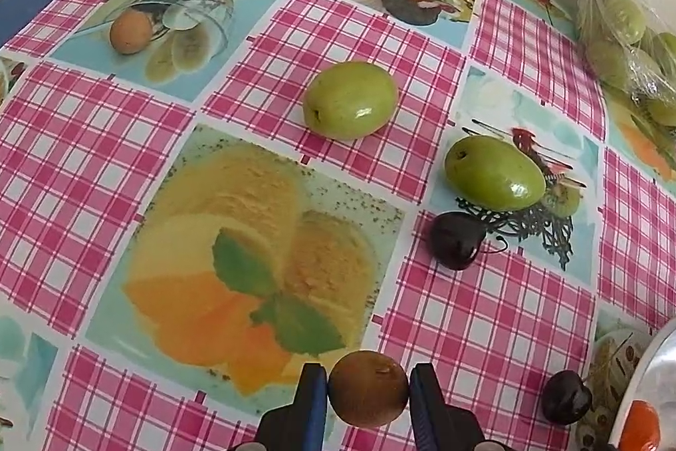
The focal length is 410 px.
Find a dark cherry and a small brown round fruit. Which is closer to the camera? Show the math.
Dark cherry: pixel (566, 398), depth ≈ 17.6 cm
Small brown round fruit: pixel (367, 383), depth ≈ 11.8 cm
Compare the depths: 11.8 < 17.6
Closer to the camera: small brown round fruit
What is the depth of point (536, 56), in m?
0.269
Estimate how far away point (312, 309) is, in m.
0.174
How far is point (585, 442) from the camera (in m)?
0.193
